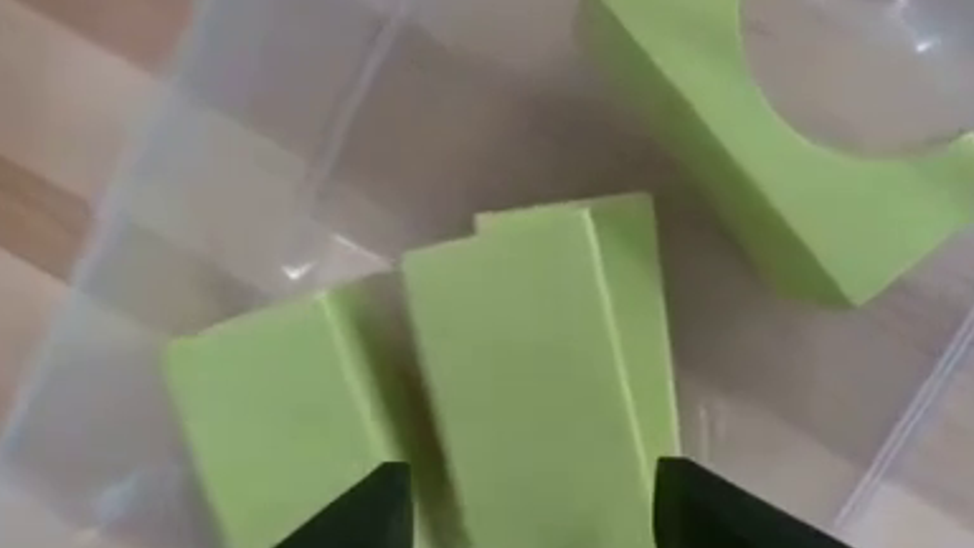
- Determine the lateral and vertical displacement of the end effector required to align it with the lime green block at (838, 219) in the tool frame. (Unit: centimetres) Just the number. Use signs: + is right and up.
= [4.2, 3.3]
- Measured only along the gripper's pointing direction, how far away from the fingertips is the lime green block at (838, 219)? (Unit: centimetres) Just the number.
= 1.8
